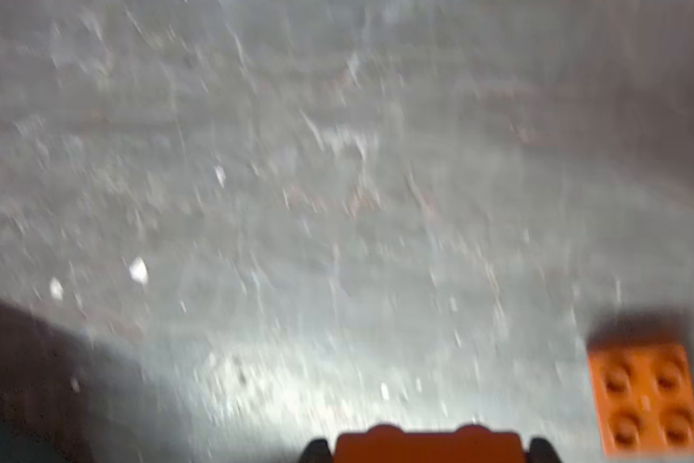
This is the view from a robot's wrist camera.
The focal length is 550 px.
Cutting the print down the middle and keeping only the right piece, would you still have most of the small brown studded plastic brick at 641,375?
yes

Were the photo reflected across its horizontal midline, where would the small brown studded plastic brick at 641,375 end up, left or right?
right

